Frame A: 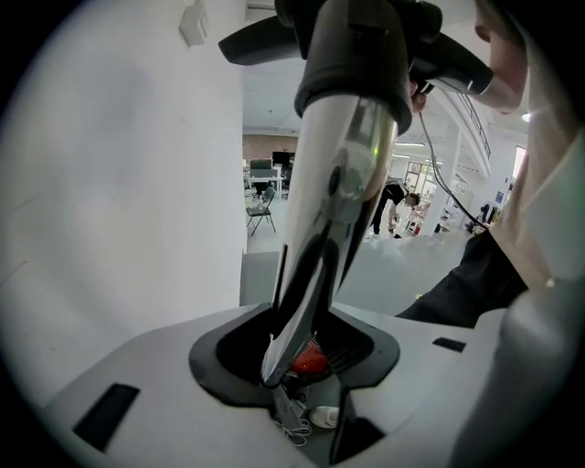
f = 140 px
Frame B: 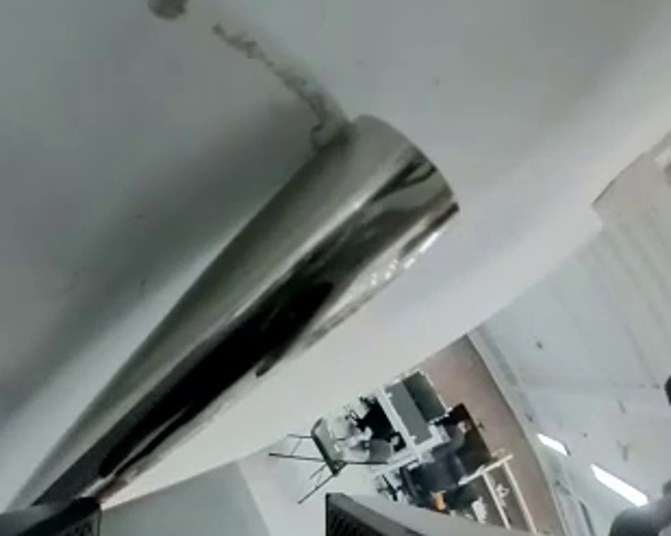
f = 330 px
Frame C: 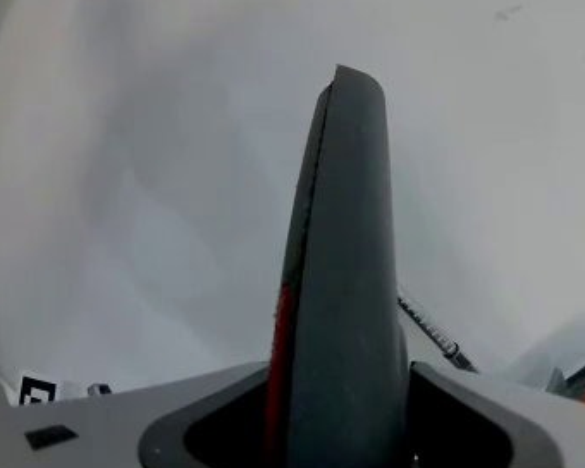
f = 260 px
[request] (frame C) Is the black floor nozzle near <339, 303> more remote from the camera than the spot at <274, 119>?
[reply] No
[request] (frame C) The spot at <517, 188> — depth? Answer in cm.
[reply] 36.1
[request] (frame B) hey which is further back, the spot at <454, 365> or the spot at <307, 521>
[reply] spot at <454, 365>
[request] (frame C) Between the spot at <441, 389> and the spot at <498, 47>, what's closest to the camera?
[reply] spot at <441, 389>
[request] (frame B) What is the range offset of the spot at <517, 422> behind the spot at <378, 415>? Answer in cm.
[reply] 99.3
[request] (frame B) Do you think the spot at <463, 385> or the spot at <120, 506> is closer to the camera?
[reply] spot at <120, 506>
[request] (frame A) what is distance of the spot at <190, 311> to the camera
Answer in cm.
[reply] 26.3
